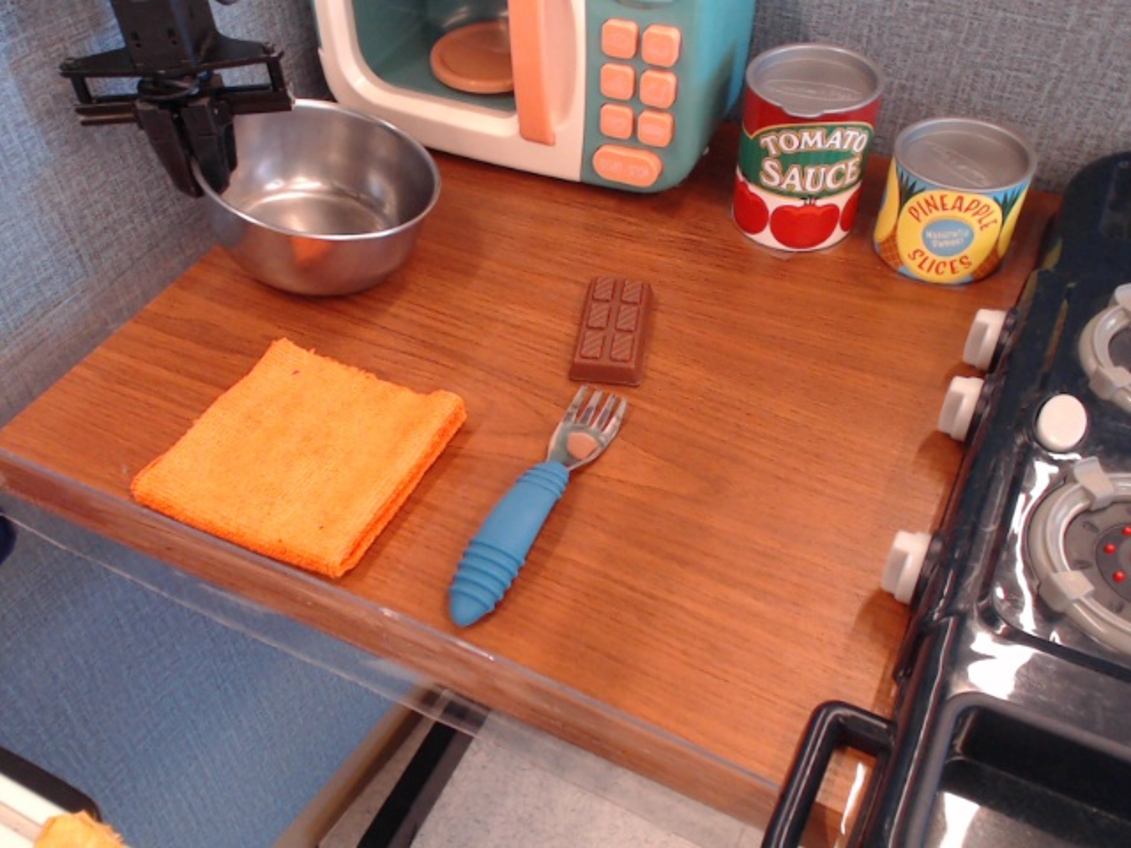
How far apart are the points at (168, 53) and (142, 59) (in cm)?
1.3
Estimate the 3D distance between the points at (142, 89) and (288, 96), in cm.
6.6
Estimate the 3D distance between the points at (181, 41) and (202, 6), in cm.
3.2
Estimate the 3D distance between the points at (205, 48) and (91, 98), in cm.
6.0
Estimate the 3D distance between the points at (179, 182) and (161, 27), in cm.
7.6
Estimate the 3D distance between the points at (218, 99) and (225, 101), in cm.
0.6
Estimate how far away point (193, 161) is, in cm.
52.7
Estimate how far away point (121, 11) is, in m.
0.464
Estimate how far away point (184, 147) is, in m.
0.516
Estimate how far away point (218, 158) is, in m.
0.510
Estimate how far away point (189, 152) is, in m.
0.523
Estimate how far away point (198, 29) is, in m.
0.489
